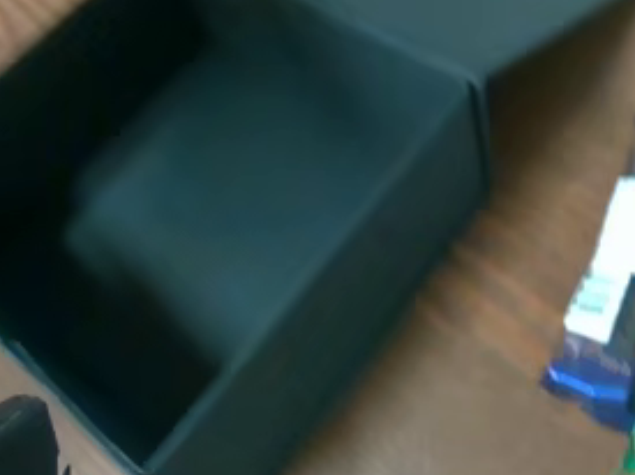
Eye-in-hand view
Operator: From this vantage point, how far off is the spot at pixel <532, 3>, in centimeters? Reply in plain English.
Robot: The range from the camera to the spot at pixel <532, 3> is 33.0 cm.
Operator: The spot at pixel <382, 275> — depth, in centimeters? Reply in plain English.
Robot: The camera is separated from the spot at pixel <382, 275> by 30.1 cm.
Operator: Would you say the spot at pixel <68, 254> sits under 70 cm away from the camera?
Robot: yes
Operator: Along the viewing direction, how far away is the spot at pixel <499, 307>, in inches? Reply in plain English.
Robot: The distance between the lens and the spot at pixel <499, 307> is 12.6 in.
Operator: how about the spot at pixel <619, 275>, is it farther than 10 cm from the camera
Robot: yes
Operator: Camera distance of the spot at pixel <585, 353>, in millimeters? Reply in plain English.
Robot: The spot at pixel <585, 353> appears at a camera distance of 282 mm.
